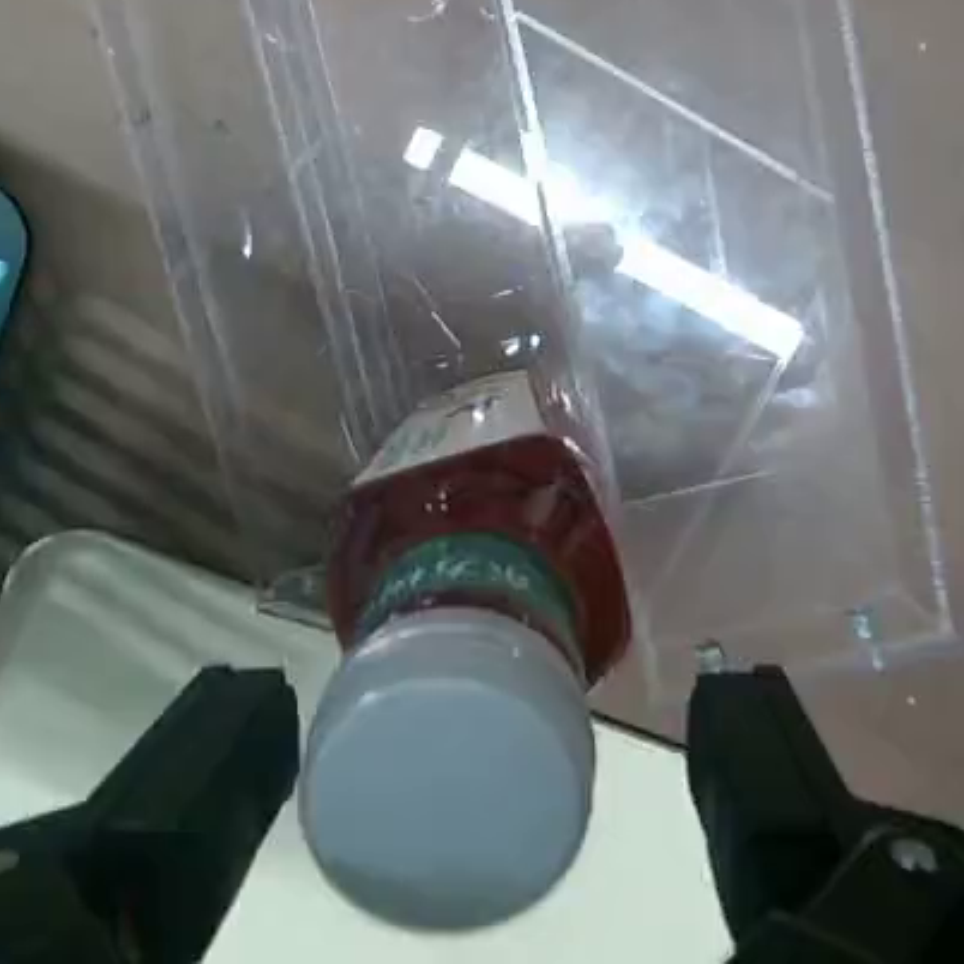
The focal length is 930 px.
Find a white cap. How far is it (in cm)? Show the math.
Pixel: (447, 770)
Edge pixels: (310, 741), (590, 797)
Apparent span = sqrt((590 - 310)**2 + (797 - 741)**2) = 286 px
Real span ~ 3.8 cm
Distance from the camera = focal length * real span / apparent span = 930 * 3.8 / 286 = 12.4 cm
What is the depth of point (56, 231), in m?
0.381
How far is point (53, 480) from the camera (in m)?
0.397
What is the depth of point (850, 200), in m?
0.383
